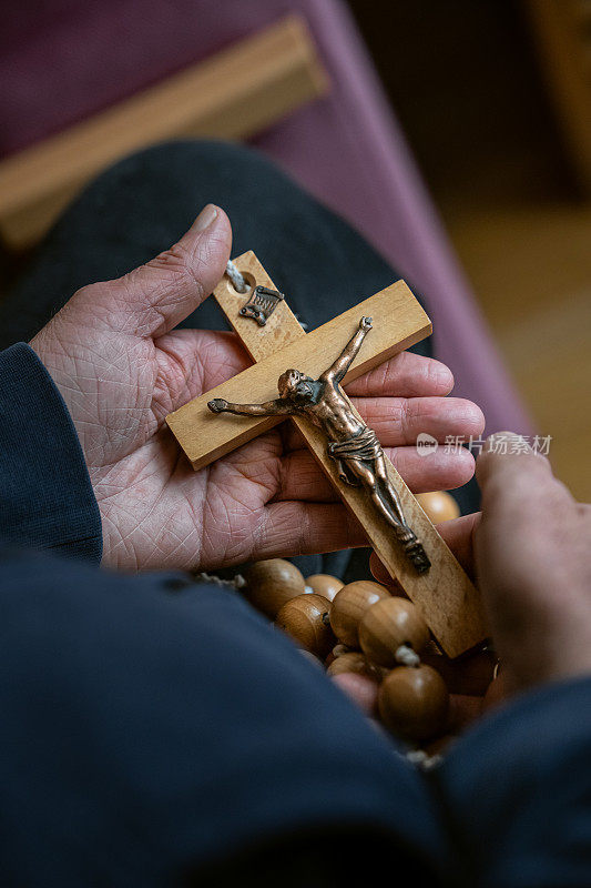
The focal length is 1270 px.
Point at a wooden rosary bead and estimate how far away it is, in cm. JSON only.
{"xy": [414, 702], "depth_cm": 41.3}
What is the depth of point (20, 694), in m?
0.350
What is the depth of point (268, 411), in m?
0.489
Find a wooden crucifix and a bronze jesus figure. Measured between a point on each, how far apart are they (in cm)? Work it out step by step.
Wooden crucifix: pixel (313, 362), depth ≈ 49.9 cm
Bronze jesus figure: pixel (340, 435), depth ≈ 47.6 cm
Gap in the image plane ≈ 3.1 cm
Depth gap = 49.9 - 47.6 = 2.3 cm
Distance = √(gap in the image plane² + depth gap²) = √(3.1² + 2.3²) = 3.9 cm
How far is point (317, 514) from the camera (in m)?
0.505
